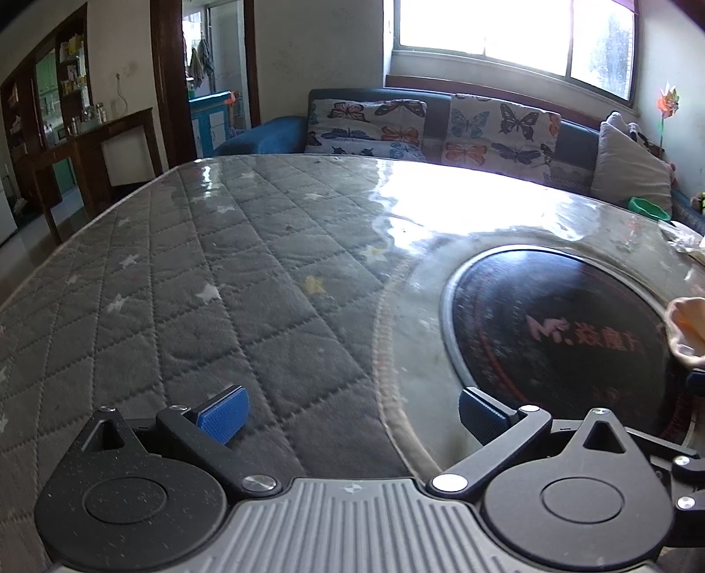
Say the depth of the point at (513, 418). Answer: 0.097 metres.
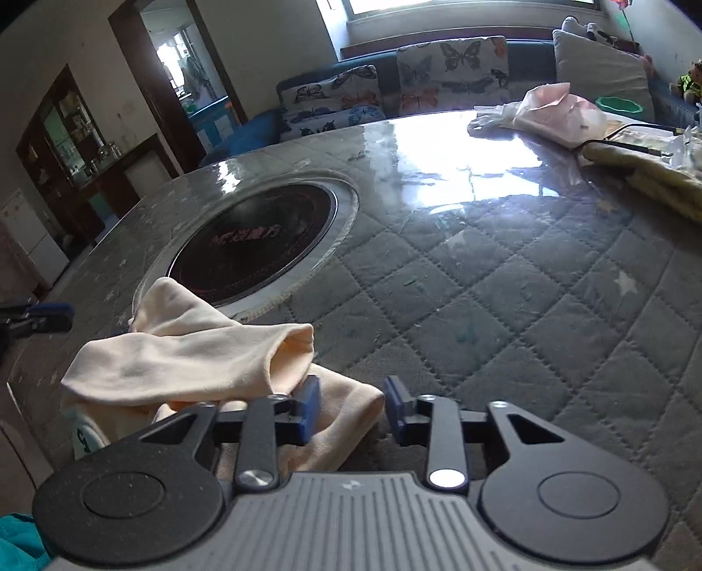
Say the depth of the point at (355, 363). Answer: 0.204 metres.
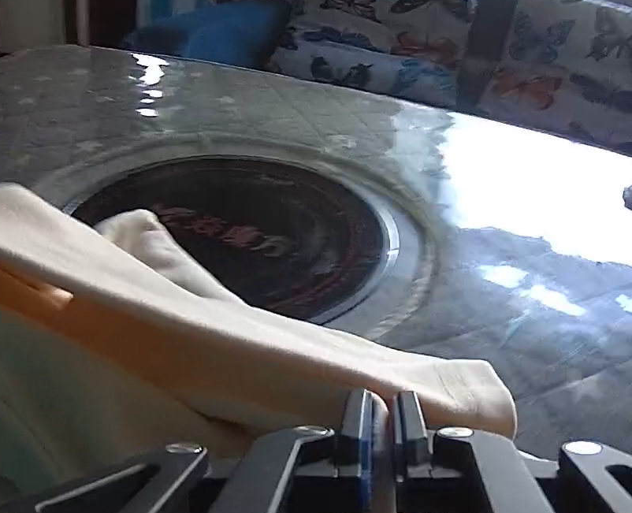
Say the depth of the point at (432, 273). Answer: 0.358 metres.
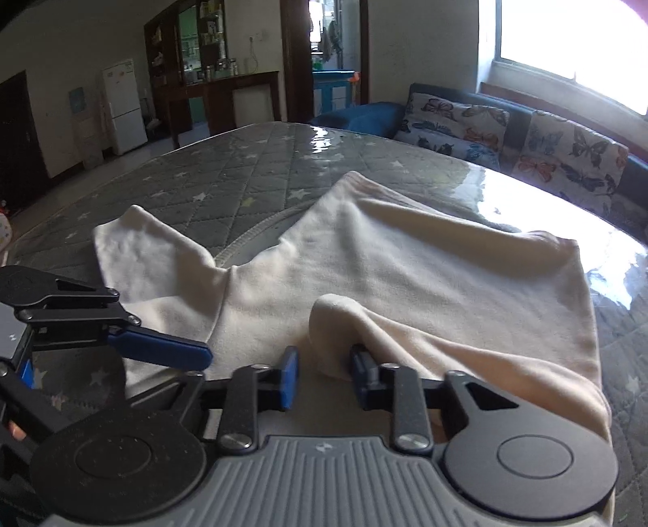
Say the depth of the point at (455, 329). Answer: 0.188 metres.
